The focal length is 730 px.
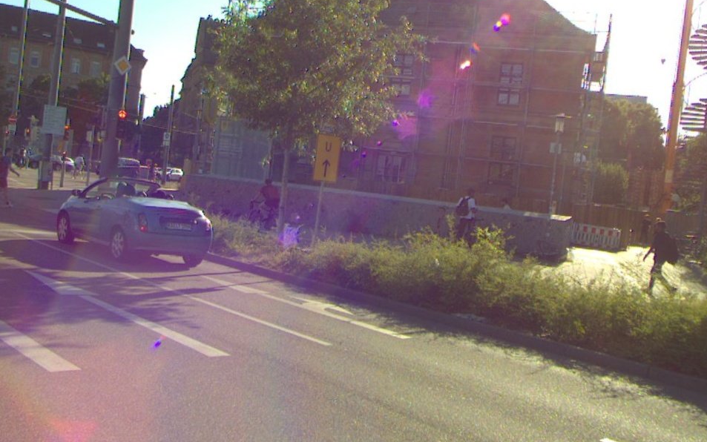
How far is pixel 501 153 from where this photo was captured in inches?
1840

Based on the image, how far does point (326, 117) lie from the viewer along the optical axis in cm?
1409

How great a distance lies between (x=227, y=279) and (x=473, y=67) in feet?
107

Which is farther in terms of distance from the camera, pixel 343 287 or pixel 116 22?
pixel 116 22

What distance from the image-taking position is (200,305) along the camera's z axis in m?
9.23

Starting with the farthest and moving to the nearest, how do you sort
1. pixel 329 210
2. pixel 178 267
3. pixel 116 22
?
pixel 329 210, pixel 116 22, pixel 178 267

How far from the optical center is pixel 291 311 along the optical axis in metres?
9.73

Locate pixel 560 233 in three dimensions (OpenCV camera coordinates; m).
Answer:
(6.30, 0.34, 22.68)

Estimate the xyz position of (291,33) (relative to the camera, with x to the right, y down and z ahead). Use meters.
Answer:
(-1.26, -3.67, 14.71)

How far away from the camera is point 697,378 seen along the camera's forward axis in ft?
27.4

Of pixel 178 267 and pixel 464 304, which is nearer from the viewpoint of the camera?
pixel 464 304

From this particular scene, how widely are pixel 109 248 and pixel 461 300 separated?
6.18m

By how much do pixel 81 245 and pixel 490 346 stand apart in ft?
29.8

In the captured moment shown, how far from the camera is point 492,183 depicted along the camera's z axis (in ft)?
137

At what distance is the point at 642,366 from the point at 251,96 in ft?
28.4

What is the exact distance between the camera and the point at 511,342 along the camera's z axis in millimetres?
9685

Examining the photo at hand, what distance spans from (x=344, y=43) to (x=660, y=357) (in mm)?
8277

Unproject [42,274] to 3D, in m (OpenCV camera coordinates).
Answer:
(-4.31, 0.71, 10.00)

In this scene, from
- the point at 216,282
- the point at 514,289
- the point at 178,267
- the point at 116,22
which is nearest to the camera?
the point at 514,289

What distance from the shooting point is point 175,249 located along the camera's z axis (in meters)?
12.5

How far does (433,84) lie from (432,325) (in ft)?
109

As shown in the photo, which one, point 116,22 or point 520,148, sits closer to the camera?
point 116,22

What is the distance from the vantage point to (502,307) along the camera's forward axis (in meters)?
10.4
